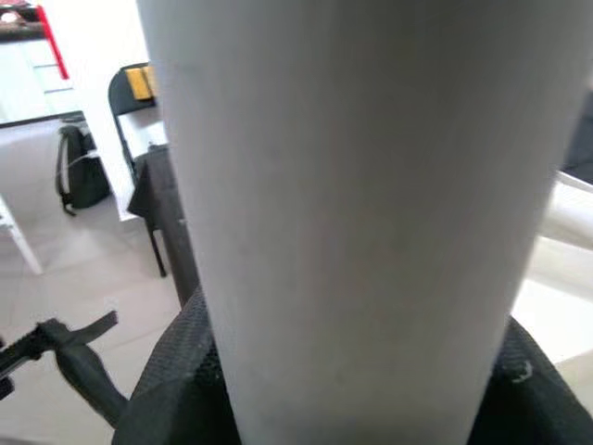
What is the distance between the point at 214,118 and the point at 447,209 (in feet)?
0.095

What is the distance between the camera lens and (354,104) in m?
0.039

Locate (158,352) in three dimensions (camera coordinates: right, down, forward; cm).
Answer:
(-2.3, 2.3, 6.3)

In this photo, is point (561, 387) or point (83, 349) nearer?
point (561, 387)

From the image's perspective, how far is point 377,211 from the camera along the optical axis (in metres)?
0.043

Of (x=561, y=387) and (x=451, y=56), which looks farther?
(x=561, y=387)

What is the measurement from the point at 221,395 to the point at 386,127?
48 millimetres

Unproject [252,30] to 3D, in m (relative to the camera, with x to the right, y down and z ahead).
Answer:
(-0.004, -0.019, 0.038)

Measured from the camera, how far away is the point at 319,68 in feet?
0.125

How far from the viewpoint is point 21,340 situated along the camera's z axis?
229 millimetres

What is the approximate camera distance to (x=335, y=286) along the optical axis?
1.88 inches

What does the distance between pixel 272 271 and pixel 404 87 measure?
0.027 metres

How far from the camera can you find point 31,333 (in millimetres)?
229

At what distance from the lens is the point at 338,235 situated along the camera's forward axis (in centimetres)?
4.5

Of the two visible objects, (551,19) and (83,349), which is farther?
(83,349)

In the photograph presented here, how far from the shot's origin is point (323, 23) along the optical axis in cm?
3.7
